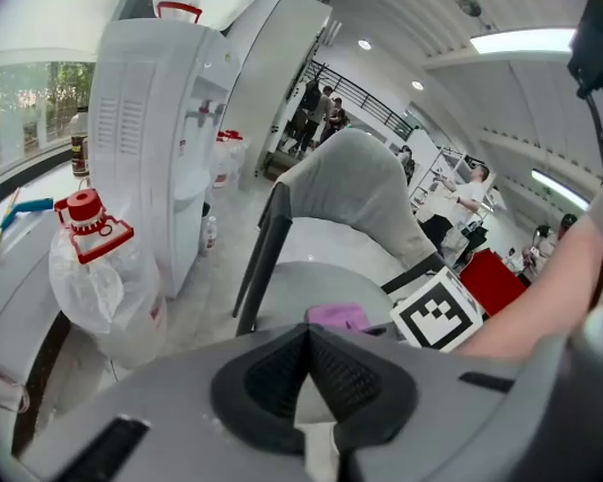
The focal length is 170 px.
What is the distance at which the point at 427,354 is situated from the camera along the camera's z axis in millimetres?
59

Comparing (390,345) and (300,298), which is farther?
(300,298)

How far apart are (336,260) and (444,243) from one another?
201.0 cm

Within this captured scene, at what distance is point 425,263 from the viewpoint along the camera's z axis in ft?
1.44

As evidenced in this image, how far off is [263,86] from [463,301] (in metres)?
1.68

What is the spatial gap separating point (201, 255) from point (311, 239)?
0.89 metres

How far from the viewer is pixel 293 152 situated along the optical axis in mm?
2920

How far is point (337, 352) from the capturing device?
76 mm

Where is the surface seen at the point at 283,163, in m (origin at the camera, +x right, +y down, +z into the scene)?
(-0.267, -1.124, 2.345)

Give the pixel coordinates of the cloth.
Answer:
(339, 317)

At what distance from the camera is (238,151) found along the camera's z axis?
1219mm

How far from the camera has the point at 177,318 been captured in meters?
0.55

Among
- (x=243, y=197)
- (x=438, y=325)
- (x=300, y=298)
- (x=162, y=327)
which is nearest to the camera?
(x=438, y=325)

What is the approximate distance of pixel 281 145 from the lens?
2619mm

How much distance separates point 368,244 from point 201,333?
188.4 cm

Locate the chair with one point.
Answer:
(345, 195)

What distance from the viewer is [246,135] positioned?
129.3cm

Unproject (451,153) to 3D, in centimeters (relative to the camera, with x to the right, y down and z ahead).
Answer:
(278.3, -164.9, 232.5)

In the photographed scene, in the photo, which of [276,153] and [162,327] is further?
[276,153]
